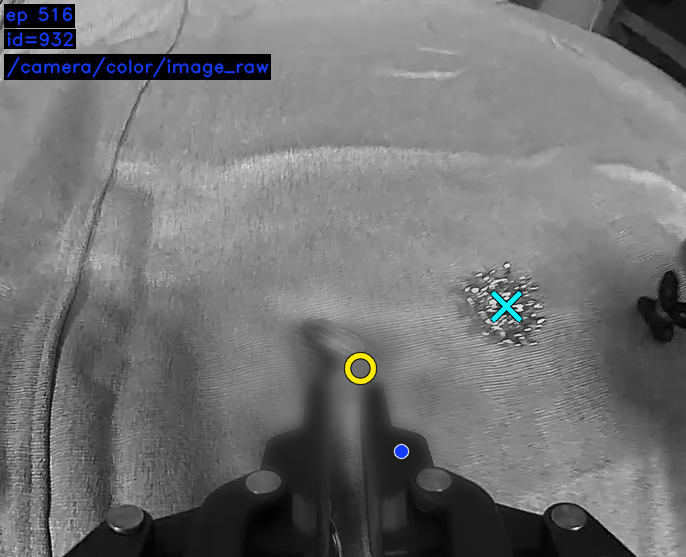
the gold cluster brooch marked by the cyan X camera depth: 0.176 meters
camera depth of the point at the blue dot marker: 0.090 meters
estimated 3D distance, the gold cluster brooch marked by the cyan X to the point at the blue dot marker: 0.105 meters
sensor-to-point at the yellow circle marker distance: 0.153 meters
